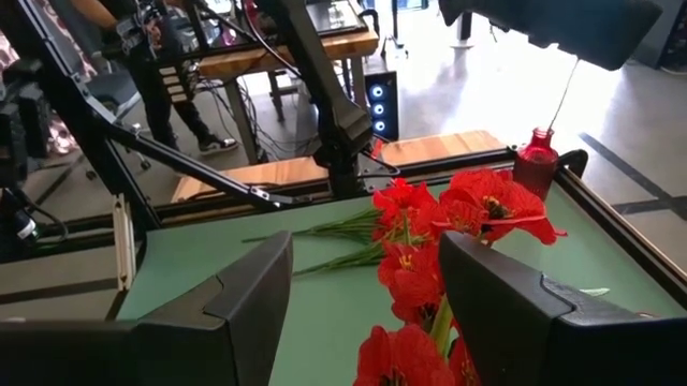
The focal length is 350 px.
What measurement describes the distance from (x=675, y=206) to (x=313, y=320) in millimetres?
1983

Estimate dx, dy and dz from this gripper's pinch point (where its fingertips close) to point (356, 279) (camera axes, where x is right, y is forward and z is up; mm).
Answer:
(12, 395, -111)

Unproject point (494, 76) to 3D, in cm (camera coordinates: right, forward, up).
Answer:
(135.6, 307.0, 100.4)

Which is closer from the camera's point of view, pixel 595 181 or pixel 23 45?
pixel 23 45

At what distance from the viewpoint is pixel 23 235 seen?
61.4 cm

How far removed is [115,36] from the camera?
1368 millimetres

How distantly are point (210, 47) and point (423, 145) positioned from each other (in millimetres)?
1270

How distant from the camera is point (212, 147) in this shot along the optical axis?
8.143 ft

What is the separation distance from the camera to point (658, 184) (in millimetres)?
1746

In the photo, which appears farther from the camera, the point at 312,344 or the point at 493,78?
the point at 493,78

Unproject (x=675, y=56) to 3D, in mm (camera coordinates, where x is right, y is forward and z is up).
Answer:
(2588, 2675, 1033)

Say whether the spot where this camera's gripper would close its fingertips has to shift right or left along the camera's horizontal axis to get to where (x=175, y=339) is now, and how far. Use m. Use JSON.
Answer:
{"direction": "left", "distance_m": 0.031}

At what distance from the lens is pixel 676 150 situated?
6.377ft

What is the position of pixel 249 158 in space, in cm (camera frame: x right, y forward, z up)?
(-46.3, 176.4, 16.1)

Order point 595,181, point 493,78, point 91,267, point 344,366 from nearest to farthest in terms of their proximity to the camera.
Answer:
point 344,366, point 91,267, point 595,181, point 493,78

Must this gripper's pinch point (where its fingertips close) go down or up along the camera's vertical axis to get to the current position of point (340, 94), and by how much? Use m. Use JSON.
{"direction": "up", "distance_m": 0.167}

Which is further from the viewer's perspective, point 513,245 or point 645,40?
point 645,40

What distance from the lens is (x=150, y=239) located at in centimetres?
63.2

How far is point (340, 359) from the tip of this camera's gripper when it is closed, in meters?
0.36

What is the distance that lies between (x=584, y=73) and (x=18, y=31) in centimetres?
354.4

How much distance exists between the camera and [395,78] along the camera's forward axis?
7.004 feet

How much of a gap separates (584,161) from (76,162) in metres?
3.31

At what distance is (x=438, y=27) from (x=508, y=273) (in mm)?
4575

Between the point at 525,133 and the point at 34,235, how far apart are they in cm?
248.4

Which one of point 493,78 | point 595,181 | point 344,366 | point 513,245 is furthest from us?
point 493,78

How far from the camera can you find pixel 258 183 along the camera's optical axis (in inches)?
28.32

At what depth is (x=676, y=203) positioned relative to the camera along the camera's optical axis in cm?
163.7
